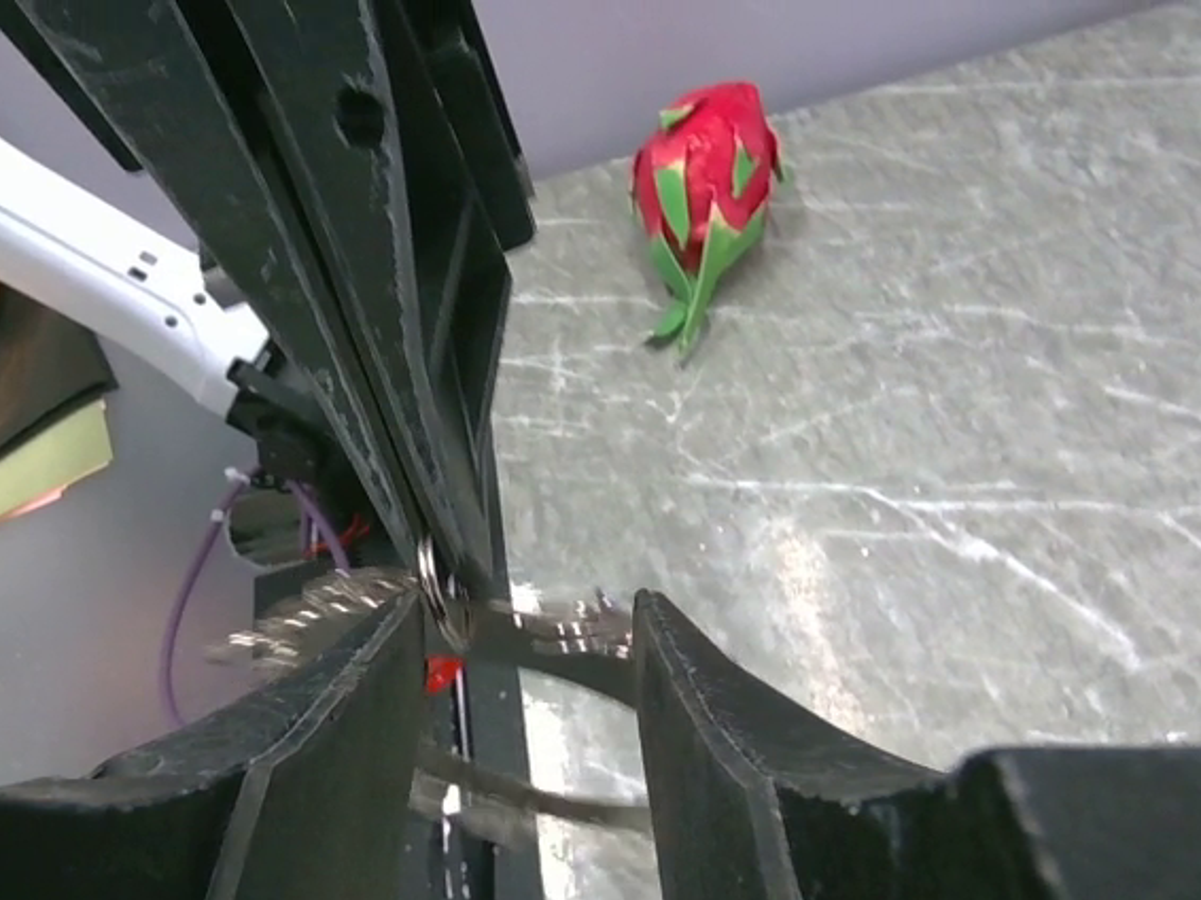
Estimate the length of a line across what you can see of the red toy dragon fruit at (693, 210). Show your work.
Real size ≈ 9.1 cm
Endpoints: (632, 174), (751, 244)
Size in the image = √((751 - 632)² + (244 - 174)²) = 138 px
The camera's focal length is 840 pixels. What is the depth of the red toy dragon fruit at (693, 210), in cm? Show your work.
Depth = focal length × real size / size in the image = 840 × 9.1 / 138 = 55.4 cm
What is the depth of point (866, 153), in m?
0.61
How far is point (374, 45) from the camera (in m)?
0.13
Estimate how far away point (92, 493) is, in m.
0.61
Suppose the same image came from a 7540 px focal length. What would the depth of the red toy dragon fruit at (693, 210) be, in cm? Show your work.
Depth = focal length × real size / size in the image = 7540 × 9.1 / 138 = 497.2 cm
